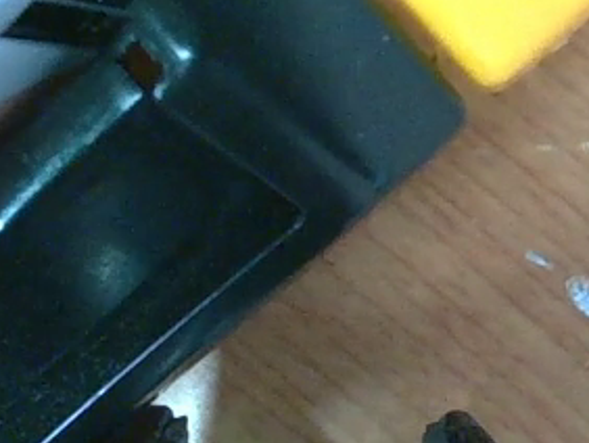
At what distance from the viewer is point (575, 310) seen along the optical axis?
95 millimetres

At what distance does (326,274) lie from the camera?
101 millimetres

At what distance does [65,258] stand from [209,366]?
0.039 m

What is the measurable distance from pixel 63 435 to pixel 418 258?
0.146ft

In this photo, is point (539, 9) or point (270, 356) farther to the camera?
point (270, 356)

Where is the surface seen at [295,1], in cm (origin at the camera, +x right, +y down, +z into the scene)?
(0.0, -1.6, 5.7)

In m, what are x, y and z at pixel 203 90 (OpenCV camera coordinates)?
(-0.007, -0.010, 0.060)

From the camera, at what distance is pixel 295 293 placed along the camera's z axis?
102mm

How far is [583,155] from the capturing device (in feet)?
0.304

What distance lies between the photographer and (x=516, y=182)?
95 millimetres

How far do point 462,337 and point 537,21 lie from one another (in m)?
0.049

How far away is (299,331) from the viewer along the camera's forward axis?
0.335 feet

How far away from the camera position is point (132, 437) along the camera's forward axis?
0.081 metres

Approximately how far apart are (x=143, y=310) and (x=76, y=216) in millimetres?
10

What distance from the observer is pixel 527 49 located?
59mm

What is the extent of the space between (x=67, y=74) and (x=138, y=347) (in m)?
0.025

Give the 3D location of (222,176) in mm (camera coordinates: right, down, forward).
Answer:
(-6, -4, 68)

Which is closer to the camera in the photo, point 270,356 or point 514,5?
point 514,5

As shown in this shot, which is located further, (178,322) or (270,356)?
(270,356)

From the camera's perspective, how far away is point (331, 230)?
0.070 meters
